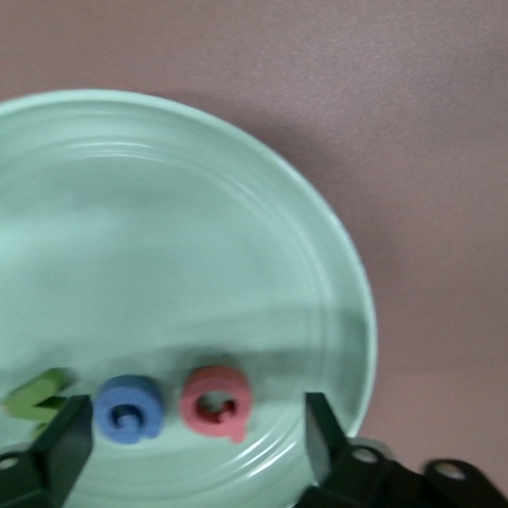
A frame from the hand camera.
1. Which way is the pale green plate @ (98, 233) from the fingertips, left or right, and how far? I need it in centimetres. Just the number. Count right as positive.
-3.9
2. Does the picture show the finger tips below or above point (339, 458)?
above
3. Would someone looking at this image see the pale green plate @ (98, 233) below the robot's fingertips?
no
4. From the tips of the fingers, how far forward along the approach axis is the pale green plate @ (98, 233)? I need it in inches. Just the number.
0.3
